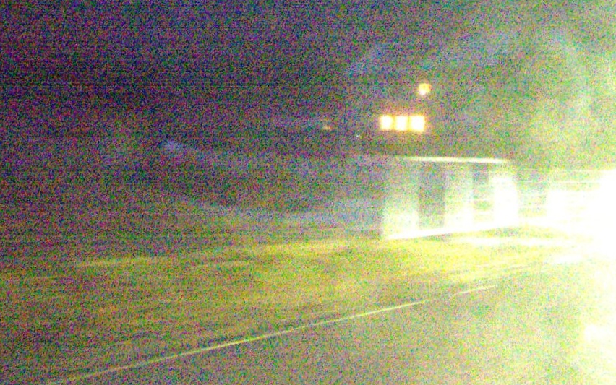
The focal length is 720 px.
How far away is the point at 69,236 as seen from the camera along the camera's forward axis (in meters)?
6.14

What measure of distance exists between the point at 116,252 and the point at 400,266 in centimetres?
300

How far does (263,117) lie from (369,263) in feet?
92.0

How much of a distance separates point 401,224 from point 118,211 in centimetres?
430

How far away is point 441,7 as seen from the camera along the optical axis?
29.5 m

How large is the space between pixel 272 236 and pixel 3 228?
300 cm

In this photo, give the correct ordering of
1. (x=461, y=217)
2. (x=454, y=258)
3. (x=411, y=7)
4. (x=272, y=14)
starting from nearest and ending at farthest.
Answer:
(x=454, y=258) < (x=461, y=217) < (x=411, y=7) < (x=272, y=14)

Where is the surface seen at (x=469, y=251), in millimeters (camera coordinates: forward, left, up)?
(9265, -1893, -679)

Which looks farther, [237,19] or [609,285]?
[237,19]

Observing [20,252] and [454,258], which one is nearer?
[20,252]

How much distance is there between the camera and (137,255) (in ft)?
21.6

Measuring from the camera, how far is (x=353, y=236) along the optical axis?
894 centimetres

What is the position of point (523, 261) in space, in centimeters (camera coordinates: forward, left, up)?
(976, -263, -82)

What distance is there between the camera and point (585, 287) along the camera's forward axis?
8036mm

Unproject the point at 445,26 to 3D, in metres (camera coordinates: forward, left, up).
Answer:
(30.89, -5.49, 6.61)

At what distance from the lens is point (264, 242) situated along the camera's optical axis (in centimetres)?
754

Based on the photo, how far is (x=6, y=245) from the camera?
20.7ft

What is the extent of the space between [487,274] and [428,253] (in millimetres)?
661

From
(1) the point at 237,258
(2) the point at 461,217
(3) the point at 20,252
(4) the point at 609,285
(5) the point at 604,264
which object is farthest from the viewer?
(2) the point at 461,217

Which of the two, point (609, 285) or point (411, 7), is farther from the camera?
point (411, 7)

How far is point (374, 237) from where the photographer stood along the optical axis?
31.6ft

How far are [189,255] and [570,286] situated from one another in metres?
4.02

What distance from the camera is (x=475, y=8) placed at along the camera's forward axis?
1213 inches
